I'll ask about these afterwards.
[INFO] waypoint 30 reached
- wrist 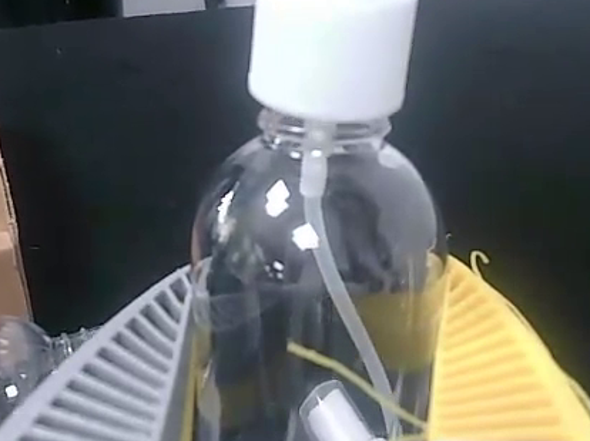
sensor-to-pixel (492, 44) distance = 19 in
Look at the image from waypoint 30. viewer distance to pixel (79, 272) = 11 in
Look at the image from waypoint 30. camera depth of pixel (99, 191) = 12 in
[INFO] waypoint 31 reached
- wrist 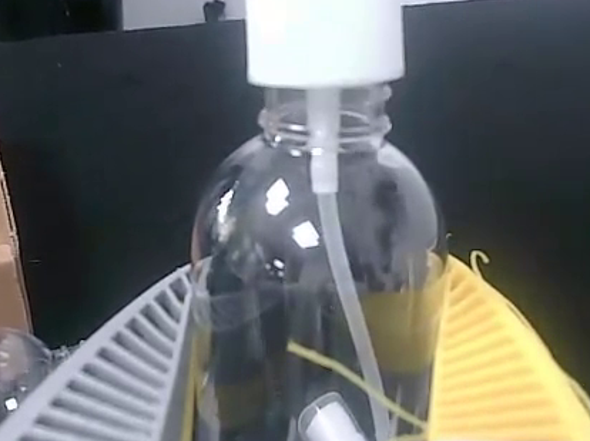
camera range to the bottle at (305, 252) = 4 in
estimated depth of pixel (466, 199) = 14 in
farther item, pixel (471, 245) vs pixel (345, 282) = Pixel (471, 245)
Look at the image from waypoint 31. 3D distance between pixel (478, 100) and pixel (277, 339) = 15 in
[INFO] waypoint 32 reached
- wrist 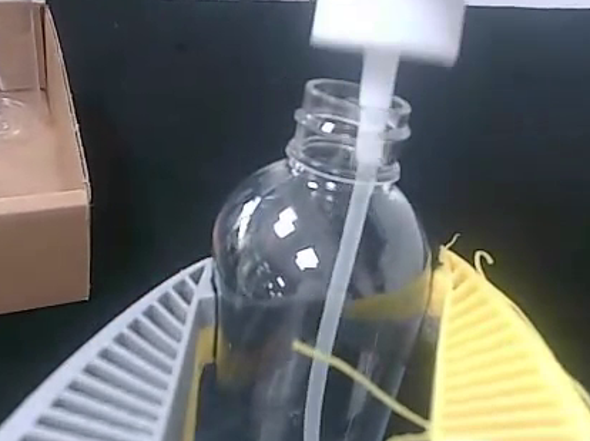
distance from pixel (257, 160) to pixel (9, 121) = 5 in
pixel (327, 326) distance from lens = 5 in
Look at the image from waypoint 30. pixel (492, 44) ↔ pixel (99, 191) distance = 13 in
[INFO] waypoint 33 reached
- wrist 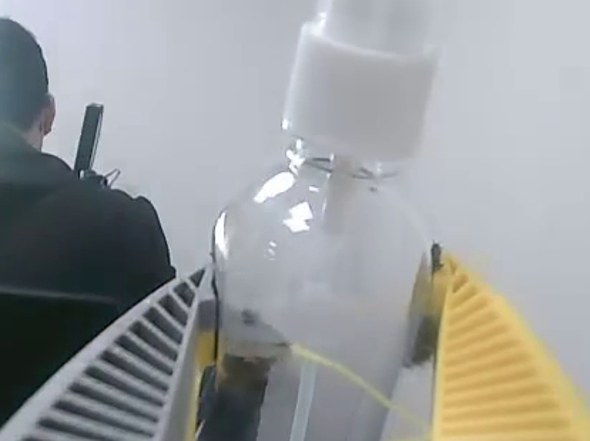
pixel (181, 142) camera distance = 78 in
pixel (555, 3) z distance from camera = 47 in
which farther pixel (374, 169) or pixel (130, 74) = Pixel (130, 74)
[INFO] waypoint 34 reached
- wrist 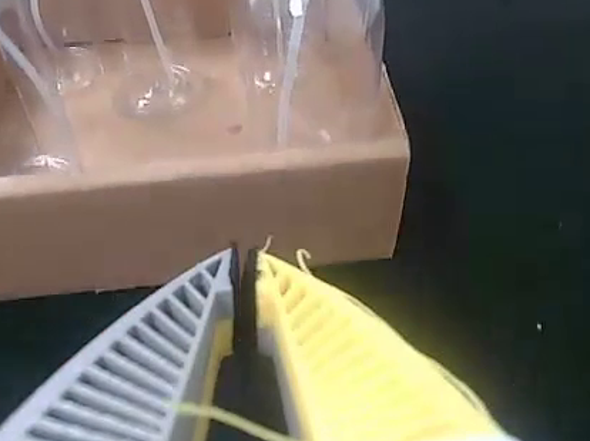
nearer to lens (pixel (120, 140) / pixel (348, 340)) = Pixel (348, 340)
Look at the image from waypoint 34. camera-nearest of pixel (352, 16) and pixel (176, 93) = Pixel (352, 16)
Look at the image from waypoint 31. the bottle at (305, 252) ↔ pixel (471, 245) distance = 9 in
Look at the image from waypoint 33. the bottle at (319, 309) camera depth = 4 in
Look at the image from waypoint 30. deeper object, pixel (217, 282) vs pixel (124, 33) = Pixel (124, 33)
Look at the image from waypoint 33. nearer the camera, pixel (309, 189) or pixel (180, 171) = Pixel (309, 189)
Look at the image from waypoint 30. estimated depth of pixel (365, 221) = 4 in
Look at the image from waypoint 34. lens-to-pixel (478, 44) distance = 13 in
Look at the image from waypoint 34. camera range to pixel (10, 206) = 8 in
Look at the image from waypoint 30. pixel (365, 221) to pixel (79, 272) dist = 8 in
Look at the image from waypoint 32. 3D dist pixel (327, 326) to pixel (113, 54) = 13 in
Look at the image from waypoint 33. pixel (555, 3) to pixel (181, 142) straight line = 46 in
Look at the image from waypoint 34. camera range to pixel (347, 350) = 4 in
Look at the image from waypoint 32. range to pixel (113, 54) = 16 in
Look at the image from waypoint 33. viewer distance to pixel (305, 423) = 5 in
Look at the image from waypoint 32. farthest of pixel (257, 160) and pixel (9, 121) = Pixel (257, 160)
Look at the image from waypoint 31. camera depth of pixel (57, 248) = 11 in
